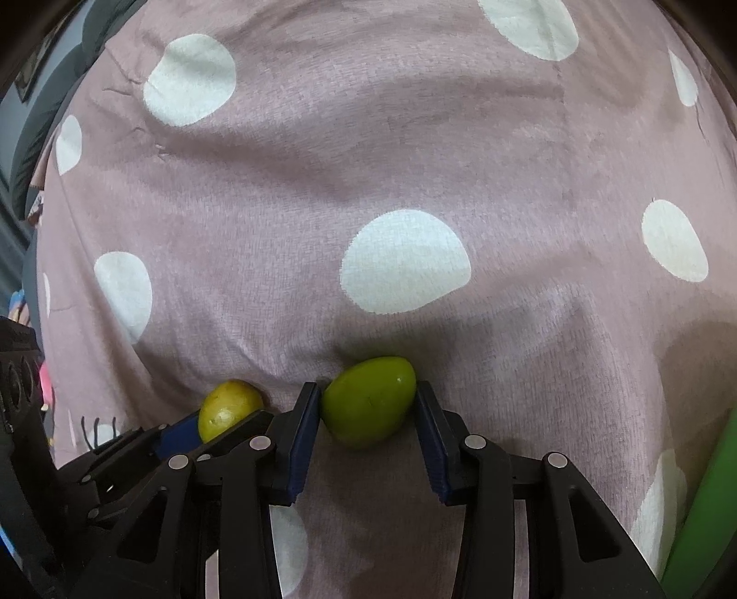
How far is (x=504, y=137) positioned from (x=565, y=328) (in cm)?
10.6

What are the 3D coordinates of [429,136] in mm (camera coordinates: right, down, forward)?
(32, -93, 124)

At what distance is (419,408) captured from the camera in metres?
0.102

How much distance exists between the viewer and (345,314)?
13.1cm

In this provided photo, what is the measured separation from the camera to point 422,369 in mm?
117

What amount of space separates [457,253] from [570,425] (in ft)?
0.333

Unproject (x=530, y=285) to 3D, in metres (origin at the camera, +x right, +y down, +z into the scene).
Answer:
(0.069, -0.012, 0.105)

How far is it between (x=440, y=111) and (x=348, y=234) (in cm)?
8.5

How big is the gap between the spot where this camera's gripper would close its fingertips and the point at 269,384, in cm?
5.1

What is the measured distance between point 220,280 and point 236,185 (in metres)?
0.059

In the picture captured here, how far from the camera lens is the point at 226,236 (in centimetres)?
15.4

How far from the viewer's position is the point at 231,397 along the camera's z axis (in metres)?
0.128

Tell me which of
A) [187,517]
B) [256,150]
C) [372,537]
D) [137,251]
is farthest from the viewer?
[137,251]

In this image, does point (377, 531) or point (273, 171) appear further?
point (273, 171)

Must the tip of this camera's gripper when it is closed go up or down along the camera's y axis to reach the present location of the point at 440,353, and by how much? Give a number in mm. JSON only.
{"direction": "up", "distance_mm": 21}

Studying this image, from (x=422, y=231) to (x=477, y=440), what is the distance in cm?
11.0

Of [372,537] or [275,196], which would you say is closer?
[372,537]

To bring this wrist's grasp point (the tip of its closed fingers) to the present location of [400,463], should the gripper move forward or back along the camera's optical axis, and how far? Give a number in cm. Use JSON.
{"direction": "back", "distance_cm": 1.9}

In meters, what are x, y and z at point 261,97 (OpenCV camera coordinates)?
(-0.055, -0.114, 0.109)

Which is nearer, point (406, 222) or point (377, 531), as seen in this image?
point (377, 531)

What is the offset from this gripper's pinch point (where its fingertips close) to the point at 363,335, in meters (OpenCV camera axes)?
(-0.003, -0.028, -0.006)

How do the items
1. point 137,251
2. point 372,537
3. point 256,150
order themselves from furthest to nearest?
point 137,251 → point 256,150 → point 372,537

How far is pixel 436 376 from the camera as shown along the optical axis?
115 mm

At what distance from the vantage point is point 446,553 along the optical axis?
0.257 feet

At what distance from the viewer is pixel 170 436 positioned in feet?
0.385

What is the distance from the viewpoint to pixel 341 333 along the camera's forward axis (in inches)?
4.96

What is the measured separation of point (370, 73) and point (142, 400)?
0.251m
